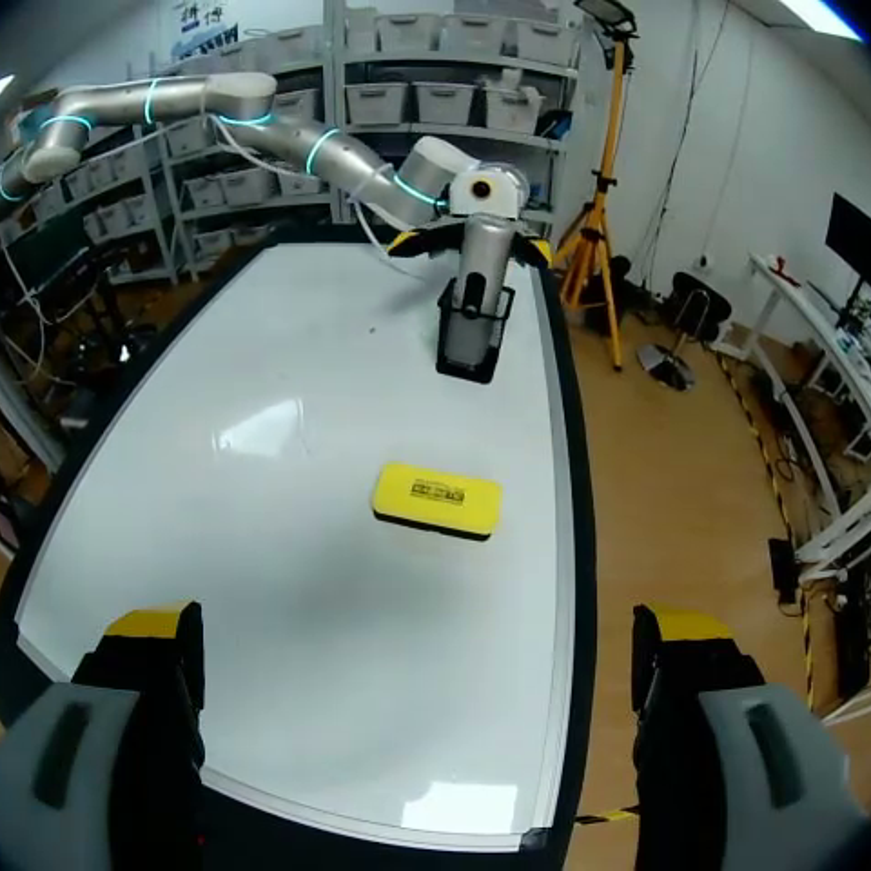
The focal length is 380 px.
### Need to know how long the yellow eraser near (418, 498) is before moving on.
4.3 inches

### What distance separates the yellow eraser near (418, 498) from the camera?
13.0 inches

